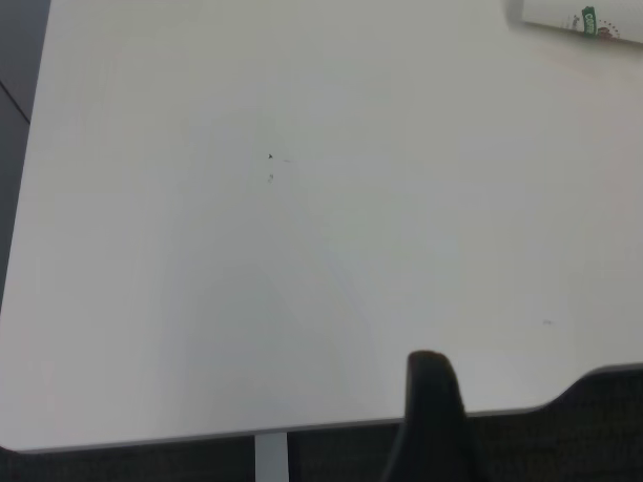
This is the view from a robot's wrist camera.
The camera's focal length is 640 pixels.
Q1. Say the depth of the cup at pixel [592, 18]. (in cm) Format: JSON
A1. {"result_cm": 63.4}

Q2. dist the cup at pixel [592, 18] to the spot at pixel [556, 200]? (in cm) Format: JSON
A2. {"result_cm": 19.1}

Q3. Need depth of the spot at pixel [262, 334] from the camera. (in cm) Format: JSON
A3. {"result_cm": 57.0}

